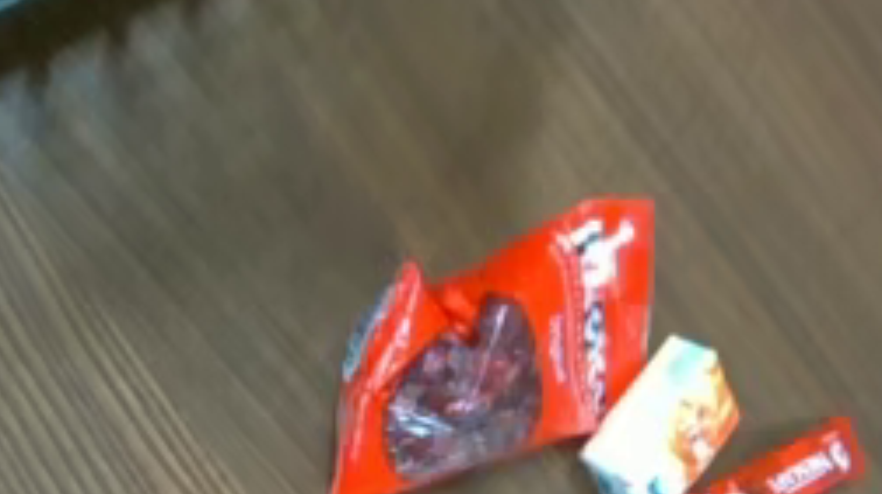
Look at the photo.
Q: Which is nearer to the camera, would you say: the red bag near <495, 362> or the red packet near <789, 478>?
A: the red bag
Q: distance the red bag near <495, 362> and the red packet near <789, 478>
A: 185 mm
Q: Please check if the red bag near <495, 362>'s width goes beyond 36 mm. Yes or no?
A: yes
